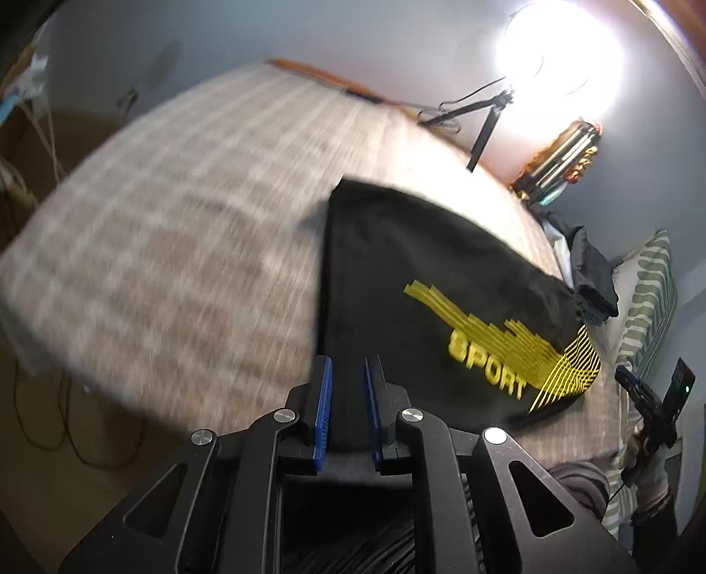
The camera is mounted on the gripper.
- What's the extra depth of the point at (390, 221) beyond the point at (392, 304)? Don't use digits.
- Three centimetres.
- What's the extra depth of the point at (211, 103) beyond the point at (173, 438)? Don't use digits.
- Twelve centimetres.
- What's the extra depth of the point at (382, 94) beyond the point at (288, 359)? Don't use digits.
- Thirty-one centimetres.
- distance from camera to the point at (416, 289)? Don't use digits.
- Twenty-one centimetres.
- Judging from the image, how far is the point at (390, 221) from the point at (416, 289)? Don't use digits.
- Six centimetres.
